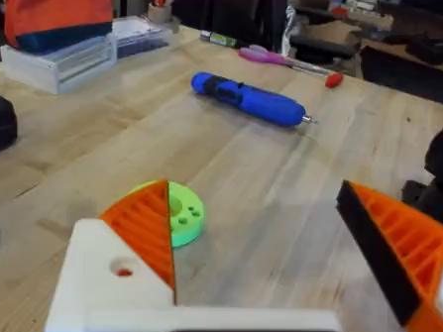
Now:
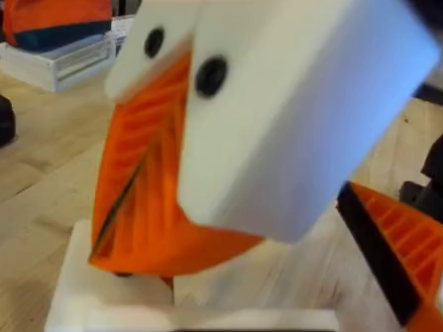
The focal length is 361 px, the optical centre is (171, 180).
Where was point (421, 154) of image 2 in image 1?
[422, 150]
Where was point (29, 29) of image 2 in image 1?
[30, 31]
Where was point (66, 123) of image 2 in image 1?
[68, 125]
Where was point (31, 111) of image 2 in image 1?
[33, 113]
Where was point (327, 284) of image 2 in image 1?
[329, 285]
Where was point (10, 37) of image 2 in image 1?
[12, 39]
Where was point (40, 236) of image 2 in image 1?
[42, 237]
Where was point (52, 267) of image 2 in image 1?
[54, 268]
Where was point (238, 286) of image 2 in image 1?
[240, 287]
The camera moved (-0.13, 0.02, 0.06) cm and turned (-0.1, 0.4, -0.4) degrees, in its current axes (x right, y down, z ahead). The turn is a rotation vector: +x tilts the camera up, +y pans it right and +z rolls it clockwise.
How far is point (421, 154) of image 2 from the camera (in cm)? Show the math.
Same point in image 1: (422, 150)
Lens distortion: small
With the camera's turn undone = (422, 150) rotated by (0.1, -0.4, 0.4) degrees = (419, 151)
Disparity in y = 151 - 154 = -3 px, too small to triangulate
Estimated depth ≈ 59.7 cm
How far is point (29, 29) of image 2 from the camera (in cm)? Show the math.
Same point in image 1: (30, 31)
Lens distortion: small
With the camera's turn undone = (30, 31) rotated by (0.1, -0.4, 0.4) degrees = (28, 29)
Disparity in x = 28 - 29 = -1 px, too small to triangulate
Estimated depth ≈ 55.8 cm
